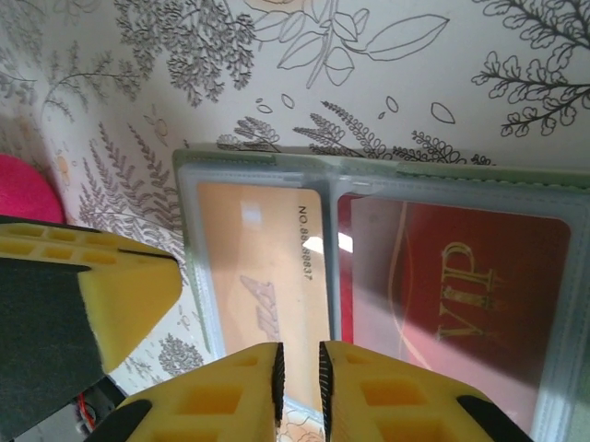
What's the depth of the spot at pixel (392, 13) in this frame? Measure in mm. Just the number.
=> 87
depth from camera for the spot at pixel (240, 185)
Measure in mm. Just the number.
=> 134
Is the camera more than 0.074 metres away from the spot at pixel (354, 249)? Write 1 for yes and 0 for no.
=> 1
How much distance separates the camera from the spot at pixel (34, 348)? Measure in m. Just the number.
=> 0.102
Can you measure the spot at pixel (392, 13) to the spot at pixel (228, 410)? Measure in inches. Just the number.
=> 3.8
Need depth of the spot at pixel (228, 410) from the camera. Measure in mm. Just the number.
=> 69
